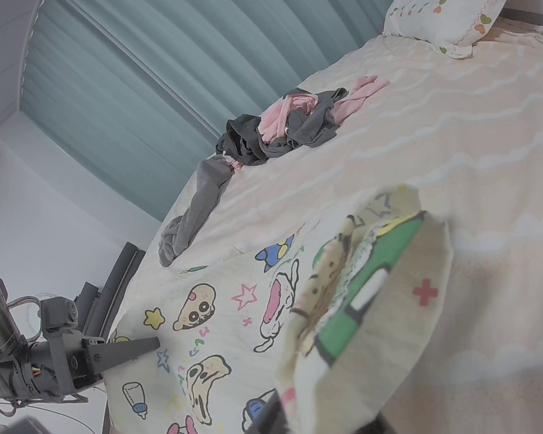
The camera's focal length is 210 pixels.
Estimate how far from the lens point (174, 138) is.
about 175cm
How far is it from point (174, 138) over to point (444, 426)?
about 208cm
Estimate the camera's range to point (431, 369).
about 7cm
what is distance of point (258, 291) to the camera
about 17cm
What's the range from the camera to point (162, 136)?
about 176cm
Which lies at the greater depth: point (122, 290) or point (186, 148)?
point (122, 290)
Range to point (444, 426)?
about 4cm
